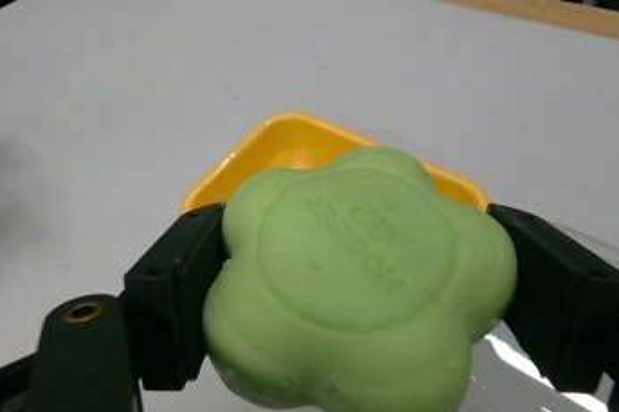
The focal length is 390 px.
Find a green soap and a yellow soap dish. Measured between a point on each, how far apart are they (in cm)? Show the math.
Green soap: pixel (362, 288), depth ≈ 6.7 cm
Yellow soap dish: pixel (297, 141), depth ≈ 22.2 cm
Gap in the image plane ≈ 5.8 cm
Depth gap = 22.2 - 6.7 = 15.5 cm
Total distance = sqrt(gap in the image plane^2 + depth gap^2) = sqrt(5.8^2 + 15.5^2) = 16.5 cm
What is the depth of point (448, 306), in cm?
6.8
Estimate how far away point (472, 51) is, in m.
0.294
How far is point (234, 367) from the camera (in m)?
0.068
